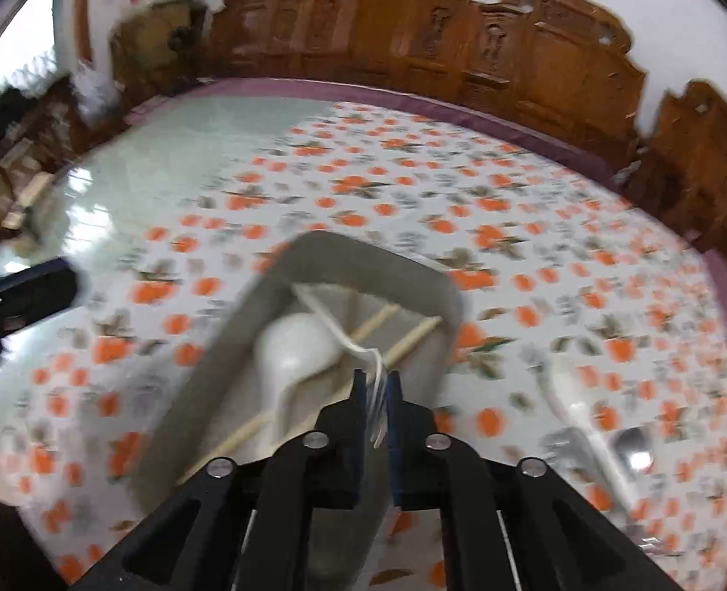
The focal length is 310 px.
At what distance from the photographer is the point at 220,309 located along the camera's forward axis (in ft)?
0.748

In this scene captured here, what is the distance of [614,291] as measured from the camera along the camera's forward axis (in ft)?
0.866

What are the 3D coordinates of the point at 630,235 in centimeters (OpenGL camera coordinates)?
(41.8, 10.0, -34.3)

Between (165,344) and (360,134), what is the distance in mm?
399

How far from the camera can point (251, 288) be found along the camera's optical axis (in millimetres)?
175

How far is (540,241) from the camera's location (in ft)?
0.986

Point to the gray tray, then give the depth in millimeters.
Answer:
(258, 288), 182 millimeters

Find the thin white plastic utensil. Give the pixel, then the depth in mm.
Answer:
(328, 318), 216 mm

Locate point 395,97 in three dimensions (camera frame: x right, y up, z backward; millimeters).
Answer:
(107, 706, -929)

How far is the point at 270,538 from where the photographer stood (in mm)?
44

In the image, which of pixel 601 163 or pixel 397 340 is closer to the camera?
pixel 397 340

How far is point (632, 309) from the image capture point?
250 millimetres

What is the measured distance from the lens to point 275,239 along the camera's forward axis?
0.915ft

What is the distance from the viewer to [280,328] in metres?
0.192

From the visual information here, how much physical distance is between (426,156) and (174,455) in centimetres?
44.0

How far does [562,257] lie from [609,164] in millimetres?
955

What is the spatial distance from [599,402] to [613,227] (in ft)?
1.033

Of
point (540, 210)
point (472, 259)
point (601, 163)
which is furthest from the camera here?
point (601, 163)

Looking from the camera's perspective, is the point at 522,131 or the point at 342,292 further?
the point at 522,131
